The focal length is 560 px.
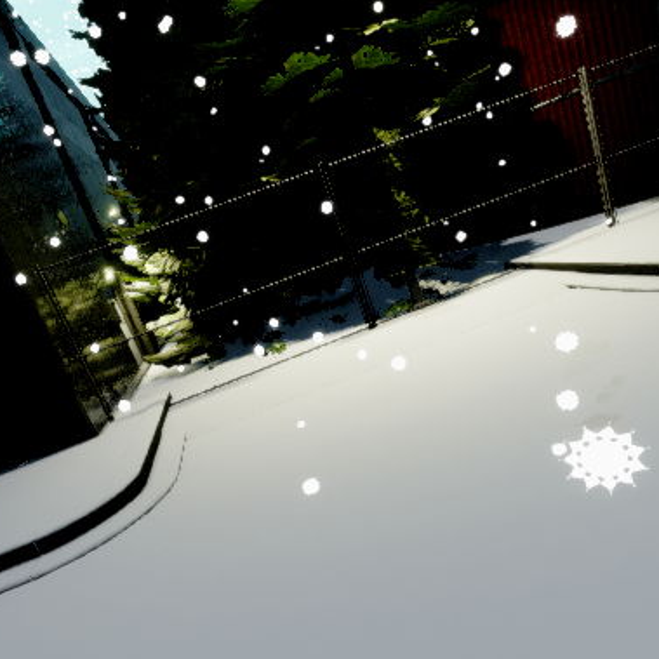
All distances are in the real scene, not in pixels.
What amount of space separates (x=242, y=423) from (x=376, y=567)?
15.1 ft

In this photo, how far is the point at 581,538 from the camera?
335 centimetres

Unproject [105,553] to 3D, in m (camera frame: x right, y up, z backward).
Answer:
(-2.25, -2.26, -5.28)

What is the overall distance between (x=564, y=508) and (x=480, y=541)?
60 cm

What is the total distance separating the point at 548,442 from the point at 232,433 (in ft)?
14.7

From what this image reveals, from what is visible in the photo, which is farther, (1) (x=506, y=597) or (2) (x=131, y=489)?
(2) (x=131, y=489)

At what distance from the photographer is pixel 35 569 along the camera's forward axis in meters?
5.28

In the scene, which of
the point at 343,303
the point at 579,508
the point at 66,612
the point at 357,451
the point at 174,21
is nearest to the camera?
the point at 579,508

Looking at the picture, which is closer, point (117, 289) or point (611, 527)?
point (611, 527)

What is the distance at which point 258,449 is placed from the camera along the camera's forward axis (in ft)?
22.1

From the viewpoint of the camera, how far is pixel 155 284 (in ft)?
50.0

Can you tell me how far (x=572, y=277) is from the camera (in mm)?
9450

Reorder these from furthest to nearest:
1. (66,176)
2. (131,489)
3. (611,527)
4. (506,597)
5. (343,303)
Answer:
(66,176), (343,303), (131,489), (611,527), (506,597)

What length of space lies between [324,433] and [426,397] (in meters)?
1.28

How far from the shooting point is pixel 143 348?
57.1 ft

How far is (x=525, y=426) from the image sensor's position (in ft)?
16.4

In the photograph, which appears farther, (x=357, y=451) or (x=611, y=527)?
(x=357, y=451)

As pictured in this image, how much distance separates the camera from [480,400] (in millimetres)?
5921

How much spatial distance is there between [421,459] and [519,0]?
520 inches

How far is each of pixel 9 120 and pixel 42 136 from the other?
9.32 feet

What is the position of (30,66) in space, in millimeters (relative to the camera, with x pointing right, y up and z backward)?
(-8672, 7474, -16666)

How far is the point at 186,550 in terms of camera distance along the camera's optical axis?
480 centimetres

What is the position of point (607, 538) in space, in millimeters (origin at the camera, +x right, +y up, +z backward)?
(1663, -1262, -3283)
